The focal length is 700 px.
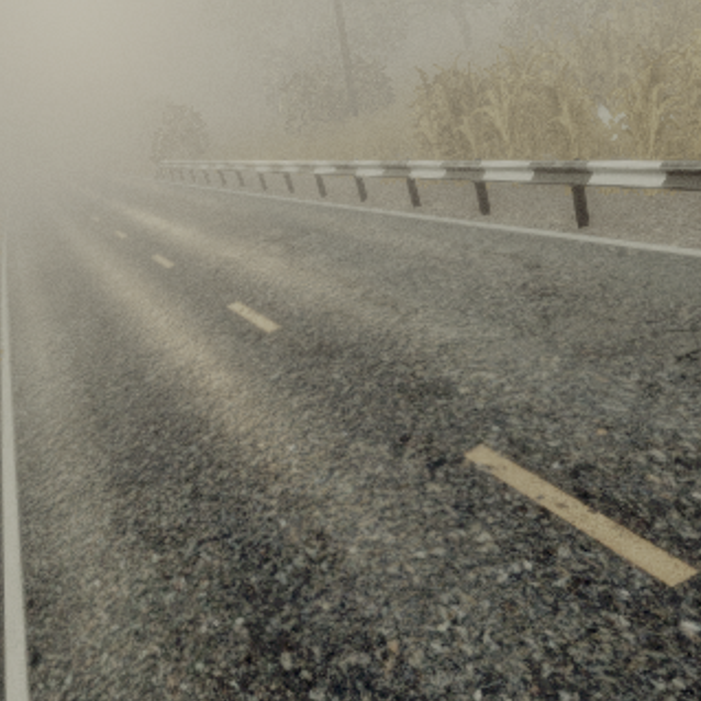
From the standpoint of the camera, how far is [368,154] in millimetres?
18959

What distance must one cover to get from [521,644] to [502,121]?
399 inches

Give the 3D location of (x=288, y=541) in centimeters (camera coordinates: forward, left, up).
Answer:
(494, 46, -137)

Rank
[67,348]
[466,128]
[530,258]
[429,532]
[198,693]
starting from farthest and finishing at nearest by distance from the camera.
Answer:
1. [466,128]
2. [67,348]
3. [530,258]
4. [429,532]
5. [198,693]

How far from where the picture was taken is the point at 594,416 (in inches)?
213

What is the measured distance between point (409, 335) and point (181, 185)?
20.8 m

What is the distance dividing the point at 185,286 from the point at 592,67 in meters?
10.0

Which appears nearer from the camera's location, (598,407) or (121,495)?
(598,407)

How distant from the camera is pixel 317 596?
437 centimetres

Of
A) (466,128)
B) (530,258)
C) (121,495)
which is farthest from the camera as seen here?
(466,128)

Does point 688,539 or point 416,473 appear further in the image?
point 416,473

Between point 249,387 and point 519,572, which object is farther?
point 249,387

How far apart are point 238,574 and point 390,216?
8955mm

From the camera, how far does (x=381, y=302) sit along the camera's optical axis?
8731mm

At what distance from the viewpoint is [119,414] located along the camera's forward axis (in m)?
7.93

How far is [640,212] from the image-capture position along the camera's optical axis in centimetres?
983

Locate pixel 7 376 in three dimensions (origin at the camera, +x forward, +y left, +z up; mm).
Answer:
(10856, 5694, -432)

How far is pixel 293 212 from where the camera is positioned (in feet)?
50.6

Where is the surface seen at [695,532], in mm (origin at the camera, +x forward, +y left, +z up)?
(4159, -1820, -1005)

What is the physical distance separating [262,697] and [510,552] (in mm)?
1678

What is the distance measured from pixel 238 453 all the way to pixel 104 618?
1970 mm
